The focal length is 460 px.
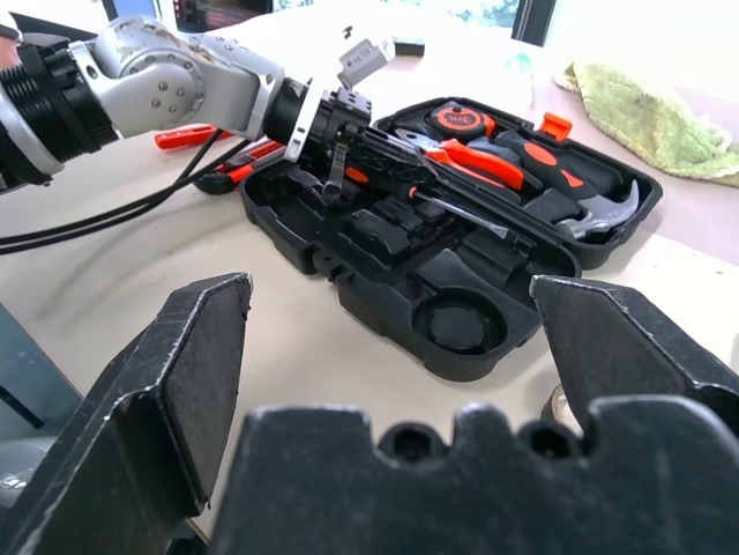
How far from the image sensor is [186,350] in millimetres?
64

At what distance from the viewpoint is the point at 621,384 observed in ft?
0.229

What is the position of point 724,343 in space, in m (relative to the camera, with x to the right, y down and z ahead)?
(0.226, 0.042, 0.282)

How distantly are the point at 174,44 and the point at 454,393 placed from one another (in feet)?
0.851

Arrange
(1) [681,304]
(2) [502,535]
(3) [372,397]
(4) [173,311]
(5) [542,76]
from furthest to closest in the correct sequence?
(5) [542,76]
(1) [681,304]
(3) [372,397]
(4) [173,311]
(2) [502,535]

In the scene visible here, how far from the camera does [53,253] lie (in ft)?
1.104

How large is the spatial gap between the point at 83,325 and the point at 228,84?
17.9cm

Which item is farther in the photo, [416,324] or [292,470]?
[416,324]

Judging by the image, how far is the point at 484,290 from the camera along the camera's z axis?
290mm

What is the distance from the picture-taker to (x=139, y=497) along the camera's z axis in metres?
0.059

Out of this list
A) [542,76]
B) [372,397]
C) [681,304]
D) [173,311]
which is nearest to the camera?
[173,311]

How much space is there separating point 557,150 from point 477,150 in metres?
0.093

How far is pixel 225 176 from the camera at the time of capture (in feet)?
1.266

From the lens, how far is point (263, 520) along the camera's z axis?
4.2 cm

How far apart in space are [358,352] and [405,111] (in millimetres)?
287

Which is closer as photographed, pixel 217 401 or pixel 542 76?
pixel 217 401

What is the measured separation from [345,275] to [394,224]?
69 mm

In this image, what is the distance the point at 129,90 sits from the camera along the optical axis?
0.829 ft

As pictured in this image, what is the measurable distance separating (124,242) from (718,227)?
1.611 feet

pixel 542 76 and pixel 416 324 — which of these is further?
pixel 542 76

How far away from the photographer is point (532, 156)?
40.2 centimetres

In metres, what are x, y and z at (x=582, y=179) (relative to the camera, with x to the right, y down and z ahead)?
(0.186, -0.083, 0.386)

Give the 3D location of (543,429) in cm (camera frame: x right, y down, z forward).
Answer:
(2.1, 1.8, 5.2)
